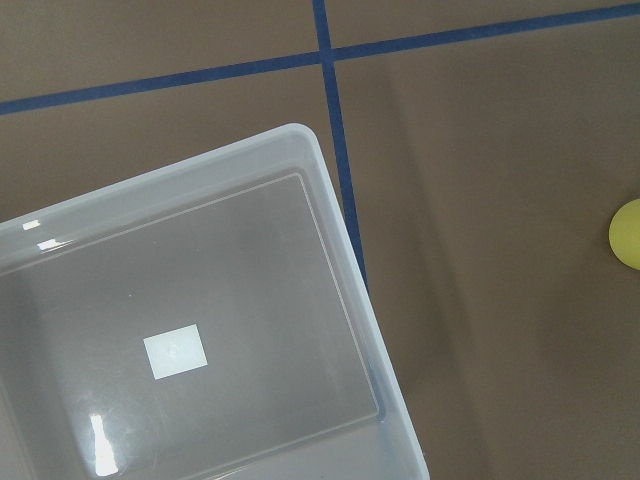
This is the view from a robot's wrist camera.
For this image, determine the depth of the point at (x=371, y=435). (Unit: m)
about 0.382 m
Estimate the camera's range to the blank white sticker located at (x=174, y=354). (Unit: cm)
about 37.9 cm
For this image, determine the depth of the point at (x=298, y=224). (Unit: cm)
about 37.7 cm
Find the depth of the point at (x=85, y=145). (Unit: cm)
about 37.5 cm
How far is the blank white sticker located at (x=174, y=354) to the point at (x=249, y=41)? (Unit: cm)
about 26.1 cm
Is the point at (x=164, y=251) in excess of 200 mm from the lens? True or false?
true
